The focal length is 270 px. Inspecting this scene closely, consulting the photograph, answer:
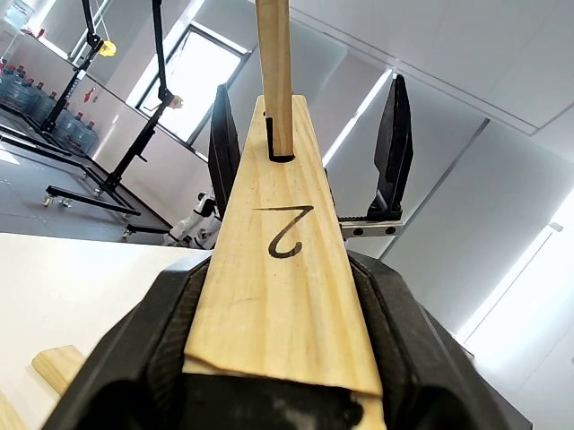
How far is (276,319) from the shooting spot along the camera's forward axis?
67 mm

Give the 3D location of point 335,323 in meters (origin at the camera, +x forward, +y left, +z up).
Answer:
(0.066, -0.012, -0.022)

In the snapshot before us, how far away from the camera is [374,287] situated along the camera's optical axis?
2.78 inches

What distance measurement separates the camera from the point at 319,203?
4.18 inches

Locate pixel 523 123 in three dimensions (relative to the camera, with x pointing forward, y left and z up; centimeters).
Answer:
(203.7, -177.3, 83.7)

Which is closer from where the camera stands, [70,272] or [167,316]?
[167,316]

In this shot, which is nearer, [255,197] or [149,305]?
[149,305]

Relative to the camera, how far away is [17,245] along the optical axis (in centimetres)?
42.5

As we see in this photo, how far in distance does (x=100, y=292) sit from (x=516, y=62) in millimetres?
2487

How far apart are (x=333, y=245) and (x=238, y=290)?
1.32 inches

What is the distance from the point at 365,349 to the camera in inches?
2.44

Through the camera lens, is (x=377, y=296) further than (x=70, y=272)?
No

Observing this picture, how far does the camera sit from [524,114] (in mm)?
1974

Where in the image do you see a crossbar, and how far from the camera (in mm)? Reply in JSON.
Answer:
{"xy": [274, 73], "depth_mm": 113}

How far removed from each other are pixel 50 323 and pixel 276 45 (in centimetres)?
42.6

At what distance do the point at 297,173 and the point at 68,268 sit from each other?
0.506 meters

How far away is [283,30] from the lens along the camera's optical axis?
10.3 cm

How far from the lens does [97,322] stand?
15.55 inches
